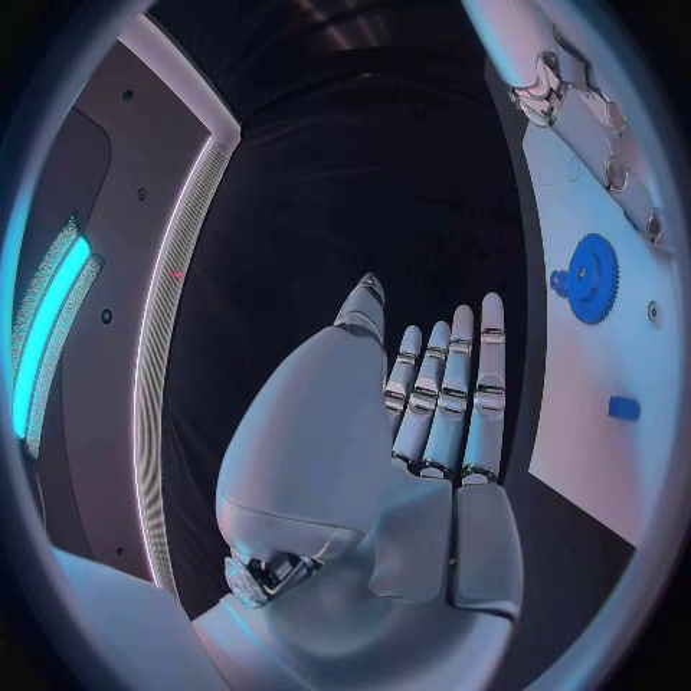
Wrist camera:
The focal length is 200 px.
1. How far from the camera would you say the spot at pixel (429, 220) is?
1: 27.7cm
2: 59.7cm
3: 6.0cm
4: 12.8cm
2
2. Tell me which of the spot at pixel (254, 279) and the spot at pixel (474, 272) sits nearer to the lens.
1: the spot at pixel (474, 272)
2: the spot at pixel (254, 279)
1
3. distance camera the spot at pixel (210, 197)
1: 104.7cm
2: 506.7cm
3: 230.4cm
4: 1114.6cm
1
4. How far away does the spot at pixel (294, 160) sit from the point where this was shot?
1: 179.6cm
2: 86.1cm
2
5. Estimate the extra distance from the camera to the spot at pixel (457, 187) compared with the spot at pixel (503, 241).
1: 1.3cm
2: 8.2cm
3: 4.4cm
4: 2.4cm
2
